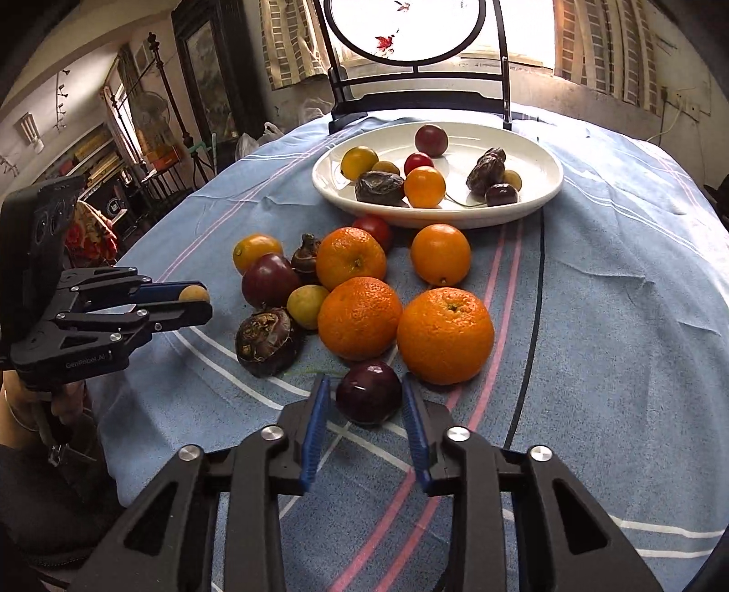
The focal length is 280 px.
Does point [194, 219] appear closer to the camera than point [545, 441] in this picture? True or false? false
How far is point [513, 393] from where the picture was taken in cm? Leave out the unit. 12.0
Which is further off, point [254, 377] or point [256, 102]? point [256, 102]
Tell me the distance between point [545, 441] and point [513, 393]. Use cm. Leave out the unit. 3.0
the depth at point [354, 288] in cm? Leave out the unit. 13.9
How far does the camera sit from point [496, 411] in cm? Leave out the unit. 11.5
